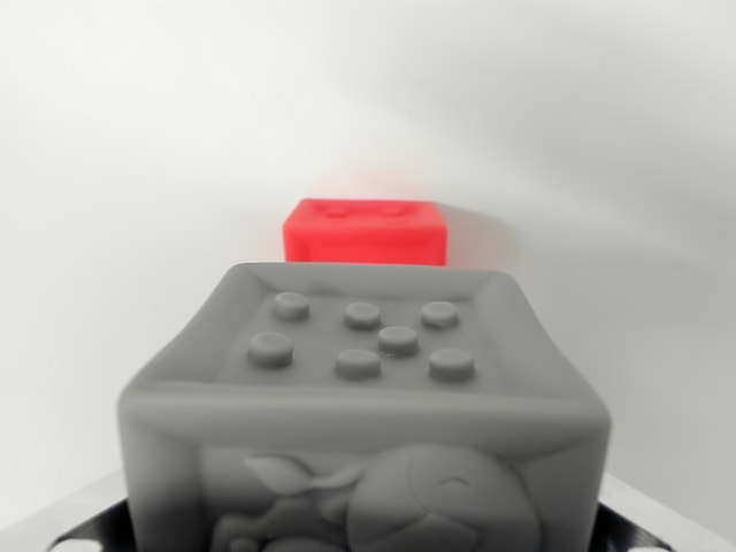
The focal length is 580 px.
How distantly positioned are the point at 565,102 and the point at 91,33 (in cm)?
18.2

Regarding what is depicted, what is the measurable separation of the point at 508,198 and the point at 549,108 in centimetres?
3.7

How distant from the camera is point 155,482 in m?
0.072

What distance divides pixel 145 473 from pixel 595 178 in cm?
21.2

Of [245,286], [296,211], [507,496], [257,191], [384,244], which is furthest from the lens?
[257,191]

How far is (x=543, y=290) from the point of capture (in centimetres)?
25.0

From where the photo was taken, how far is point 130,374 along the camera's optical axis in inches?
10.29

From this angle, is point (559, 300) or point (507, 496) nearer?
point (507, 496)

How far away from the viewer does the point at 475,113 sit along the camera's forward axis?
229mm

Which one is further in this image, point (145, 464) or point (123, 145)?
point (123, 145)

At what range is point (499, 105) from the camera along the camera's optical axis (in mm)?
228

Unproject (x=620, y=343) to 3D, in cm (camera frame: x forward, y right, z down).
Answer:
(25.7, 10.7, 2.9)

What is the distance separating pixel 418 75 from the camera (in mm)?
225

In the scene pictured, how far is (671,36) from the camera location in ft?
0.725

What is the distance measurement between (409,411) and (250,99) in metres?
0.189

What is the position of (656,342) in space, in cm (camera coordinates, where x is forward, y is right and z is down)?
(25.6, 12.2, 2.8)

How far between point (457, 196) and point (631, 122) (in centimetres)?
7.3

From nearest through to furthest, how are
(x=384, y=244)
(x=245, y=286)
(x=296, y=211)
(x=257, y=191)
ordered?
(x=245, y=286) < (x=384, y=244) < (x=296, y=211) < (x=257, y=191)

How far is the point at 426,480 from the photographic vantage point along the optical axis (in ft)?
0.225

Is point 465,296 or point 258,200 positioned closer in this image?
point 465,296

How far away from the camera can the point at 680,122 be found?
9.06 inches

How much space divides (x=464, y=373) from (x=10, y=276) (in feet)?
0.787

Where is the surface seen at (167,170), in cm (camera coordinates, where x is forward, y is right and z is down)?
(23.6, -8.4, -4.3)
